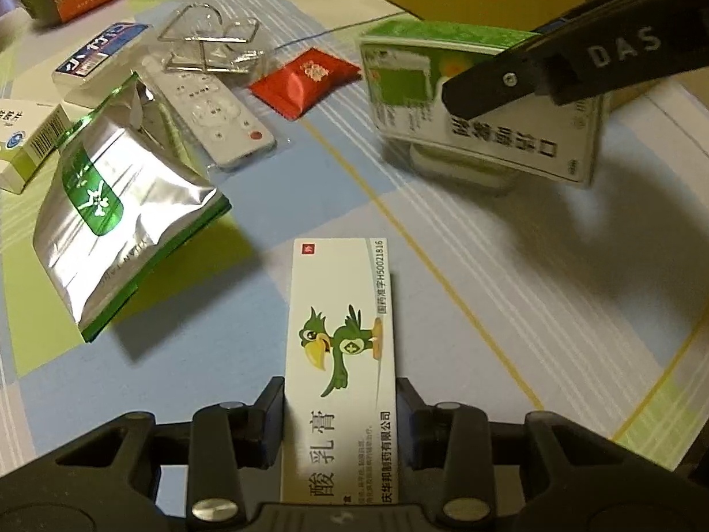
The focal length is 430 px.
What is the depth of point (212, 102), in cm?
25.2
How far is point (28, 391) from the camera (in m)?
0.17
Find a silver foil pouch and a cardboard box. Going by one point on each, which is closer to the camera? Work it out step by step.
Silver foil pouch: at (120, 204), depth: about 16.2 cm
Cardboard box: at (338, 436), depth: about 13.2 cm
Depths: 13.2 < 16.2
Closer: cardboard box
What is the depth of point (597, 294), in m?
0.20
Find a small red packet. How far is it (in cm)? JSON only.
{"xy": [290, 90], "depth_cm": 26.1}
